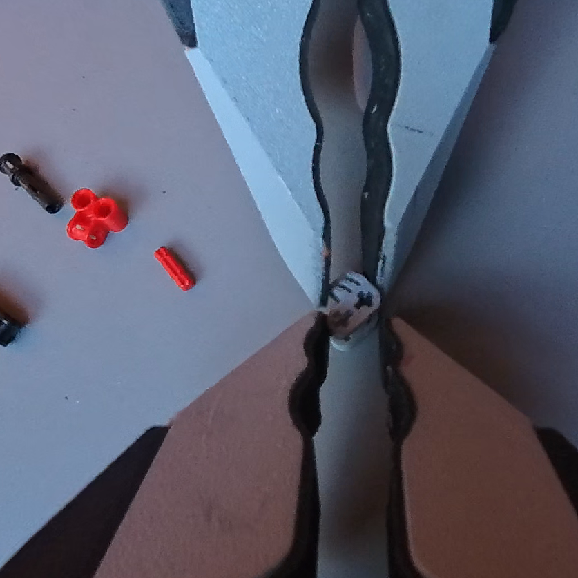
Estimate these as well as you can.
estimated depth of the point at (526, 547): 7 cm
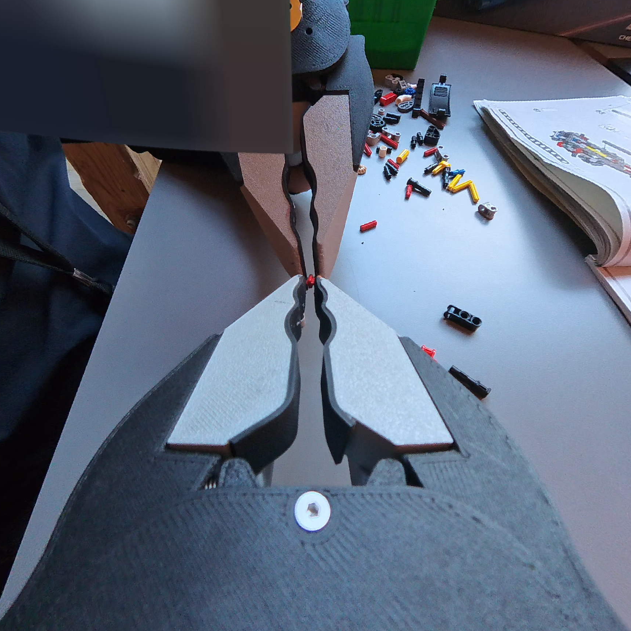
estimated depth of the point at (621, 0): 41 cm
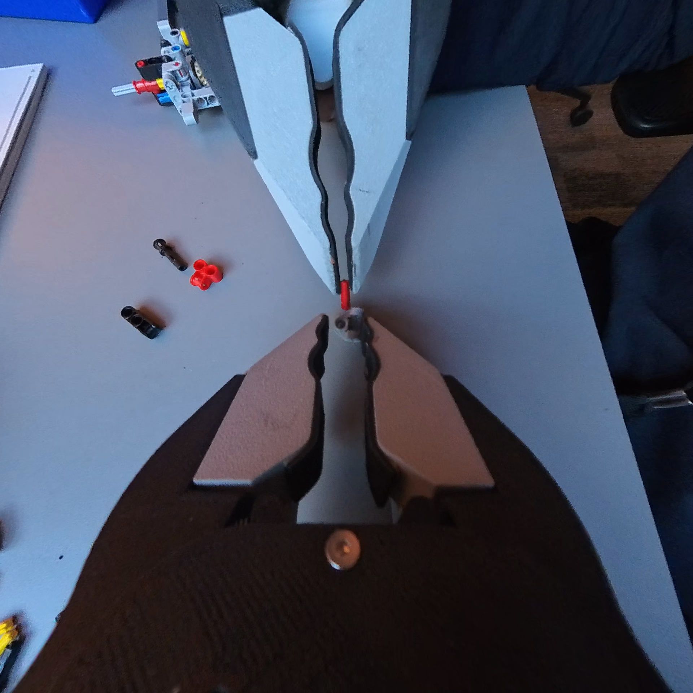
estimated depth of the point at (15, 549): 14 cm
